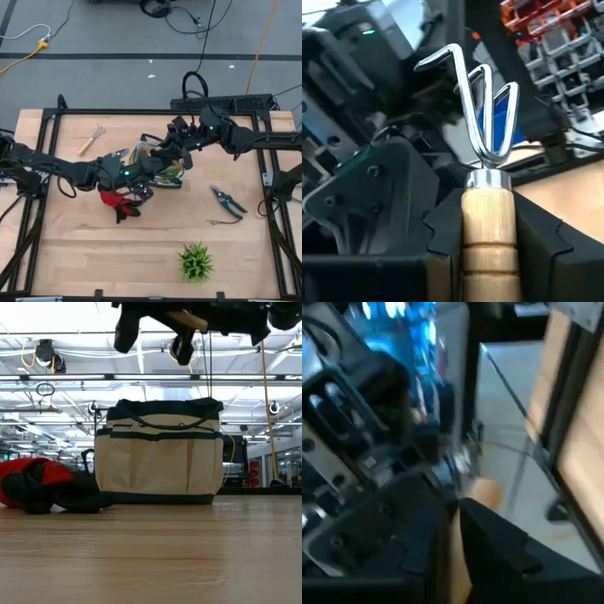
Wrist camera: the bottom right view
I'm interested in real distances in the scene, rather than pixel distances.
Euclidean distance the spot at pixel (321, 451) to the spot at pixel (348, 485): 1.9 centimetres.
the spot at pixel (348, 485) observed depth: 12.7 centimetres.
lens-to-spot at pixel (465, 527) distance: 9.5 centimetres.
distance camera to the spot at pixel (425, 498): 12.4 centimetres.
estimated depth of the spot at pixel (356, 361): 28.1 centimetres.
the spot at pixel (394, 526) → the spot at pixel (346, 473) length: 3.0 centimetres.
